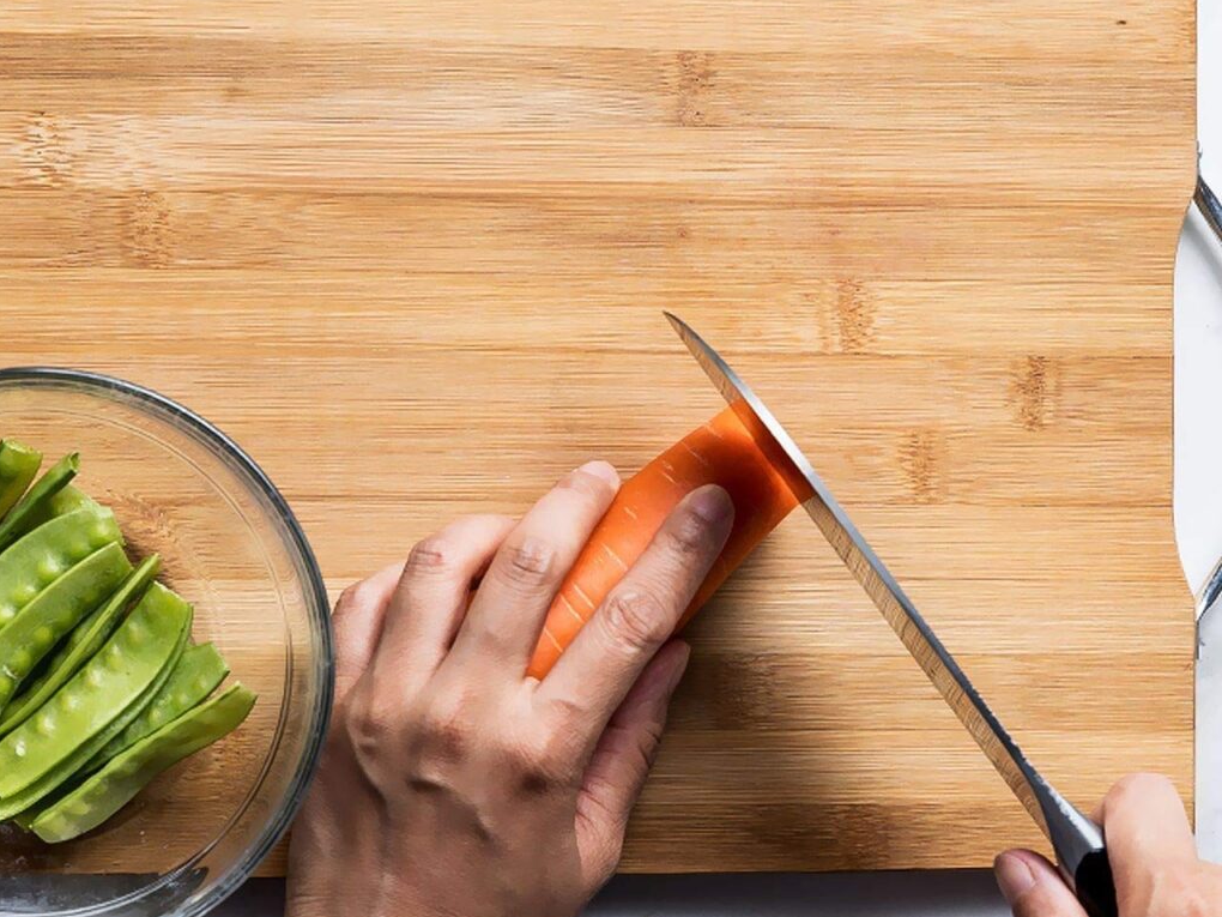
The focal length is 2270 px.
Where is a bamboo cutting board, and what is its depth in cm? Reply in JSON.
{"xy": [538, 243], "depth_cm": 66.8}
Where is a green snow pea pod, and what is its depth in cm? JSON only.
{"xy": [19, 659], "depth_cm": 61.8}
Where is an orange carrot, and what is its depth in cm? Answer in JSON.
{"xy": [648, 512], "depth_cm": 64.5}
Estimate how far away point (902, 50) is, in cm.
67.1
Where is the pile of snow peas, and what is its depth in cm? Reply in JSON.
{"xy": [31, 650], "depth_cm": 61.9}
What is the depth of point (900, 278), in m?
0.674
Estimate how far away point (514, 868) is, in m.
0.639
